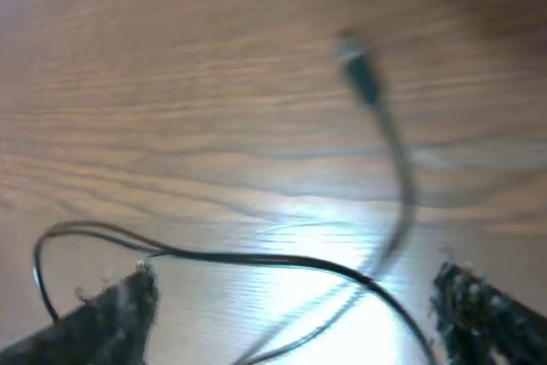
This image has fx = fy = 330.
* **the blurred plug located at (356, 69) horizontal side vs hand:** Right
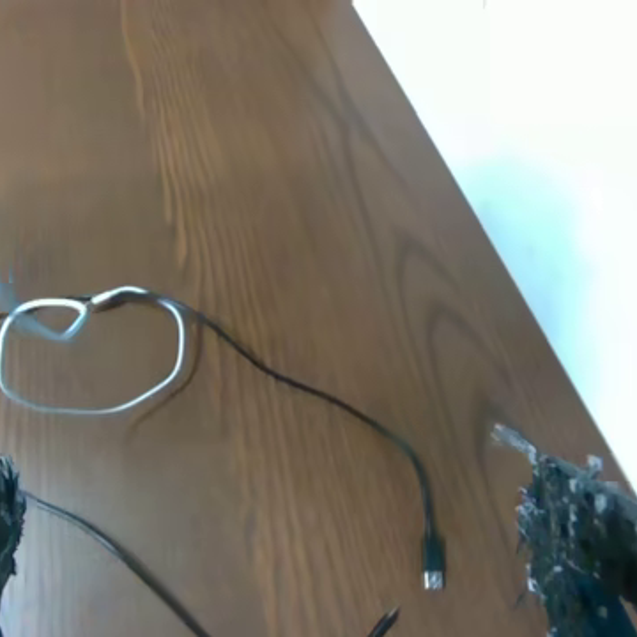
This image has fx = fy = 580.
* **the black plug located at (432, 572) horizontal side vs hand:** Right
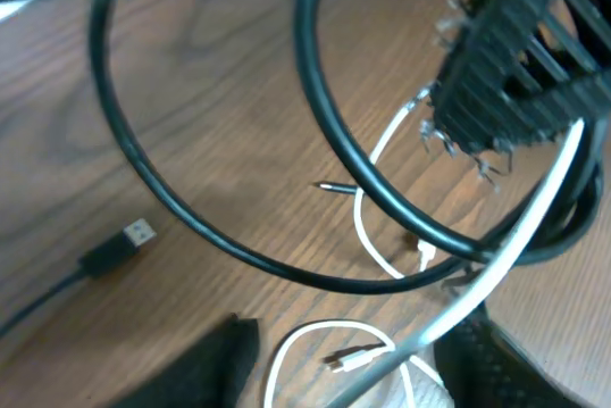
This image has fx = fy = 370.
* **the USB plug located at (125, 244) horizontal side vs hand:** Left
